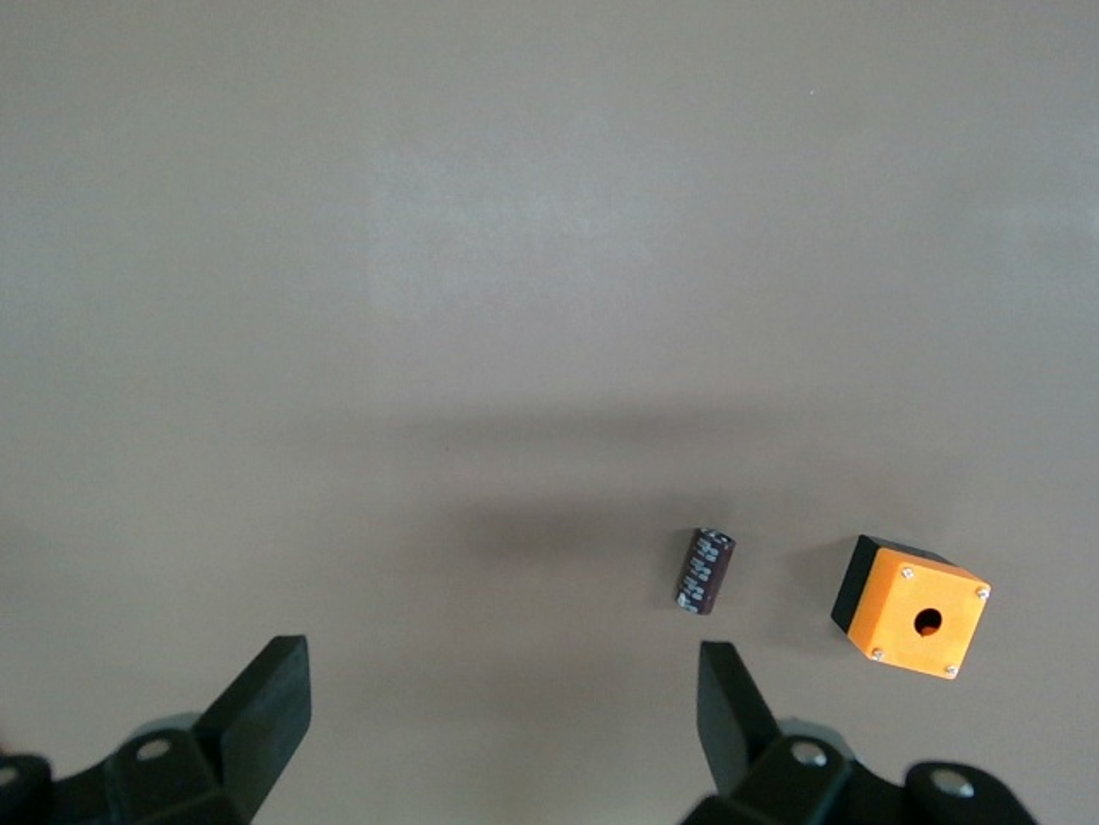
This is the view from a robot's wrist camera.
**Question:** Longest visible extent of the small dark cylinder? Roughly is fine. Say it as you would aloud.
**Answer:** sixty-six millimetres

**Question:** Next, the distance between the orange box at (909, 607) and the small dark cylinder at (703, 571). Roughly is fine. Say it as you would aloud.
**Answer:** one hundred forty-eight millimetres

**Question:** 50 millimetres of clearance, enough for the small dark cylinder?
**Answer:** yes

